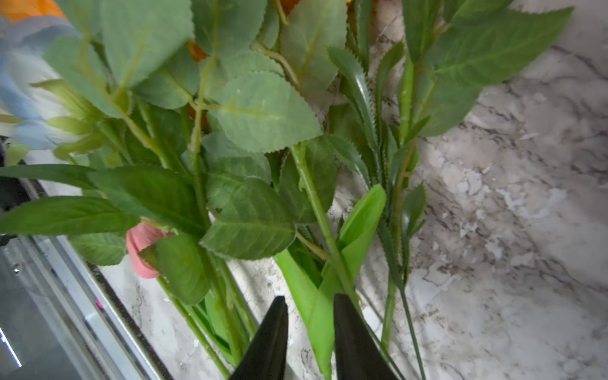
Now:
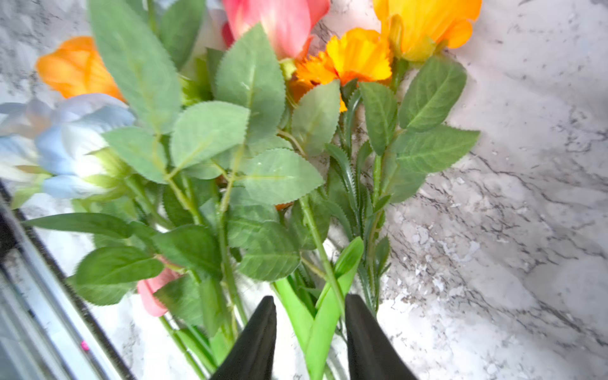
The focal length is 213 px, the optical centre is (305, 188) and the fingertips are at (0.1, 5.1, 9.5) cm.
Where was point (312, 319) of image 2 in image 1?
[315, 289]
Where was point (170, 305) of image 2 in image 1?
[158, 266]
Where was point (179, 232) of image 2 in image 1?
[130, 172]
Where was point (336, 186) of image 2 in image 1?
[348, 116]
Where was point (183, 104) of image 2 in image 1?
out of view
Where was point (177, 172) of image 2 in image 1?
[122, 93]
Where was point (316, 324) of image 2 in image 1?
[319, 296]
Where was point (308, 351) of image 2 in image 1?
[311, 327]
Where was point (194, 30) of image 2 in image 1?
out of view
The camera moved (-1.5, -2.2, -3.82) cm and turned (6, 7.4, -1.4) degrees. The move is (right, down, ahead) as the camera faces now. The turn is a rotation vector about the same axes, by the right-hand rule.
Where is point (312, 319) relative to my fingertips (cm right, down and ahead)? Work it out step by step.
In image 1: (315, 289)
Lens distortion: small
Without the rotation = (315, 289) rotated by (-6, -7.4, 1.4) degrees = (284, 318)
Disparity in x = 284 - 312 = -28 px
Pixels from centre = 284 - 305 = -21 px
Depth = (focal length * move right - pixels from centre * move ahead) / disparity = (213 * (-1.5) - (-21) * (-3.82)) / (-28) = (-319.5 - 80.22) / (-28) = -399.72 / (-28) = 14.3 cm
Right of the camera ≈ 0.5 cm
Down from the camera ≈ 8.2 cm
From the fingertips = (right, down, depth) - fingertips = (0.5, 8.2, 14.3) - (0.1, 5.1, 9.5) = (0.4, 3.1, 4.8) cm
Between the fingers? no
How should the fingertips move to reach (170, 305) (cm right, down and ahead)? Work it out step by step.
In image 1: (158, 266)
Lens distortion: small
Without the rotation = (158, 266) rotated by (-6, -7.4, 1.4) degrees = (102, 298)
Disparity in x = 102 - 170 = -68 px
Pixels from centre = 102 - 305 = -203 px
Depth = (focal length * move right - pixels from centre * move ahead) / disparity = (213 * (-1.5) - (-203) * (-3.82)) / (-68) = (-319.5 - 775.46) / (-68) = -1094.96 / (-68) = 16.1 cm
Right of the camera ≈ -10.2 cm
Down from the camera ≈ 8.2 cm
From the fingertips = (right, down, depth) - fingertips = (-10.2, 8.2, 16.1) - (0.1, 5.1, 9.5) = (-10.3, 3.1, 6.6) cm
Between the fingers? no
